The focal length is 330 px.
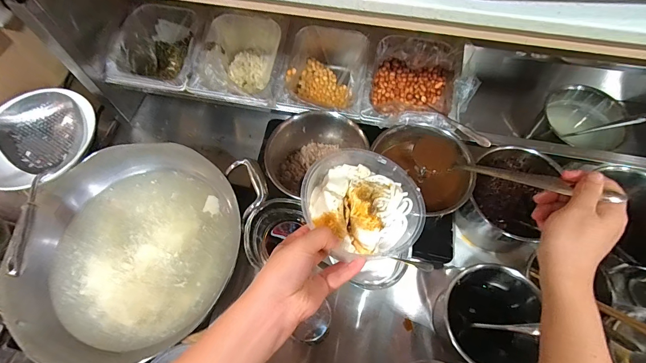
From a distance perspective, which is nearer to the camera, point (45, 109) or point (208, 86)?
point (208, 86)

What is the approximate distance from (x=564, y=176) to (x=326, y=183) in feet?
0.835

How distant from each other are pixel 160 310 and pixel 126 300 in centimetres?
6.0

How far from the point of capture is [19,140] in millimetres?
658

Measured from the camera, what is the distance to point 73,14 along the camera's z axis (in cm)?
58.8

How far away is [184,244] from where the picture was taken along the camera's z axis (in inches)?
23.35

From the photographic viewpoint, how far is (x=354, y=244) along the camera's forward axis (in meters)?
0.374

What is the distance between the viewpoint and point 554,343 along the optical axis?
0.295 meters

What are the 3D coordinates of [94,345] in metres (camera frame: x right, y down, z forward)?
(-0.350, 0.250, 0.513)

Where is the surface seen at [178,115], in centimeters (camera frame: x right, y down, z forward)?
(-32.5, -14.8, 74.9)

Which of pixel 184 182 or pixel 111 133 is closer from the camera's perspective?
pixel 184 182

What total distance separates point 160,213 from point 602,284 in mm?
719

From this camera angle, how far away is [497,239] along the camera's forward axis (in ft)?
1.814

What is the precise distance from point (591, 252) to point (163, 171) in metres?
0.650

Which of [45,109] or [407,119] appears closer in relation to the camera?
[407,119]

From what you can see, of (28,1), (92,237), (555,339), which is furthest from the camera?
(92,237)

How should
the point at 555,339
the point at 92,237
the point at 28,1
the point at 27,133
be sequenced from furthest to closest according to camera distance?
the point at 27,133 > the point at 92,237 > the point at 28,1 > the point at 555,339

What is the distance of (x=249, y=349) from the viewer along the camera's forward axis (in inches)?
10.70

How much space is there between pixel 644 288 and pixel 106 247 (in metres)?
0.889

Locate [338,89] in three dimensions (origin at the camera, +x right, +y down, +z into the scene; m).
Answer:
(0.031, -0.185, 0.670)

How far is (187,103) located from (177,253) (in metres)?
0.353

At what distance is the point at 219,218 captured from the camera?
60.3 cm

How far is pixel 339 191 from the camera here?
15.79 inches
